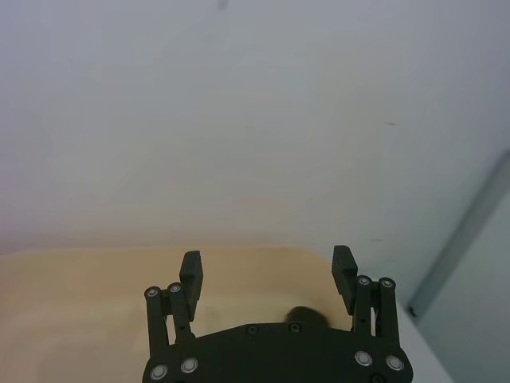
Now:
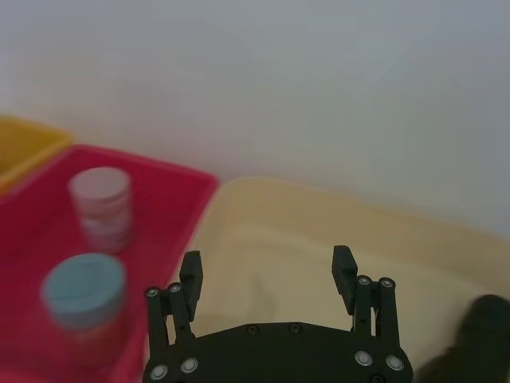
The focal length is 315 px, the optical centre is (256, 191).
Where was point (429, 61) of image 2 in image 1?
[182, 94]
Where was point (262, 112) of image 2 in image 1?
[18, 167]
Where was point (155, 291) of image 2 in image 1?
on the gripper
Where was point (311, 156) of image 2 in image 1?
[99, 205]
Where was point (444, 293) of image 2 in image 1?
[265, 312]
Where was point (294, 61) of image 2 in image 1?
[34, 106]
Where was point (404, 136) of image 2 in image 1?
[189, 169]
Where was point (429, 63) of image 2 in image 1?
[183, 96]
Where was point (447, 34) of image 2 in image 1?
[189, 68]
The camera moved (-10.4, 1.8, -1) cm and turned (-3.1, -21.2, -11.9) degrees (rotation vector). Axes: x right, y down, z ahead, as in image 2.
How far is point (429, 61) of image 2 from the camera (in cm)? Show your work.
Match in image 1: (182, 94)
Lens distortion: small
Without the rotation = (182, 94) rotated by (3.1, 21.2, 11.9) degrees = (323, 74)
Parallax in x = 323 − 429 = -106 px
Pixels from centre = 323 − 256 = 67 px
Depth = (focal length × move right − pixels from centre × move ahead) ÷ parallax = (315 × (-10.4) − 67 × (-1)) ÷ (-106) = (-3276 − (-67)) ÷ (-106) = -3209 ÷ (-106) = 30.3 cm
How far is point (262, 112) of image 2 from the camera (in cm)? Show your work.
Match in image 1: (18, 167)
Lens distortion: small
Without the rotation = (18, 167) rotated by (3.1, 21.2, 11.9) degrees = (174, 125)
Parallax in x = 174 − 262 = -88 px
Pixels from centre = 174 − 256 = -82 px
Depth = (focal length × move right − pixels from centre × move ahead) ÷ parallax = (315 × (-10.4) − (-82) × (-1)) ÷ (-88) = (-3276 − 82) ÷ (-88) = -3358 ÷ (-88) = 38.2 cm
